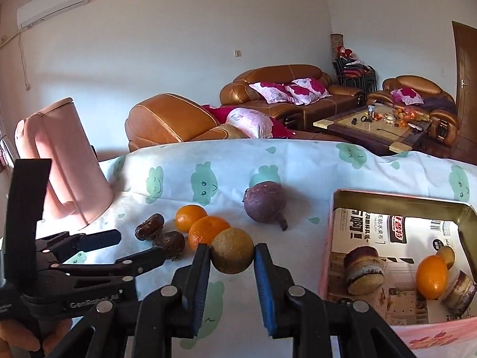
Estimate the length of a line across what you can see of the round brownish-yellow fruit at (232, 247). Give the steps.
Real size ≈ 2.6 cm
Opposite edges: (232, 227), (232, 273)
Apparent size = 273 - 227 = 46 px
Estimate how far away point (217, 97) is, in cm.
251.9
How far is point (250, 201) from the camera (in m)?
0.239
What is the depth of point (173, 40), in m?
1.905
